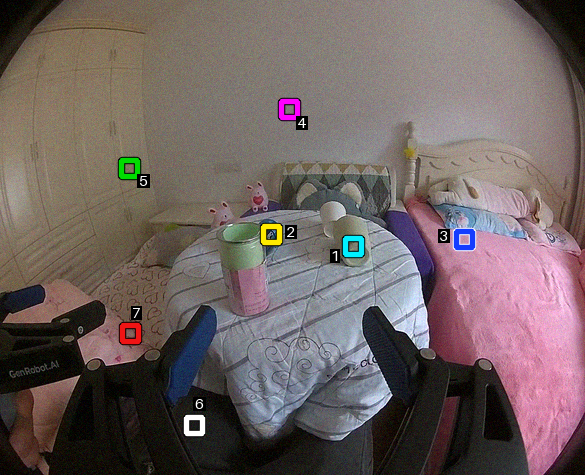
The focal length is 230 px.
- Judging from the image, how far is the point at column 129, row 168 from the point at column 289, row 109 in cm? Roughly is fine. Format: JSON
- {"estimate_cm": 151}
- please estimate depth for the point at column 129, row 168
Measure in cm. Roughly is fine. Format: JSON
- {"estimate_cm": 160}
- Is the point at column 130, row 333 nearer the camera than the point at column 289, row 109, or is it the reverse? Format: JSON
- {"estimate": "point at column 130, row 333"}
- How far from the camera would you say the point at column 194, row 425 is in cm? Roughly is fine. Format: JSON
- {"estimate_cm": 31}
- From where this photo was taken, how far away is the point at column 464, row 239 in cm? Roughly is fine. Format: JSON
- {"estimate_cm": 79}
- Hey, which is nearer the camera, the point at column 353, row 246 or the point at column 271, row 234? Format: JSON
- {"estimate": "point at column 353, row 246"}
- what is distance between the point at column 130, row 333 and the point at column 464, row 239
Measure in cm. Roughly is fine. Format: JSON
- {"estimate_cm": 142}
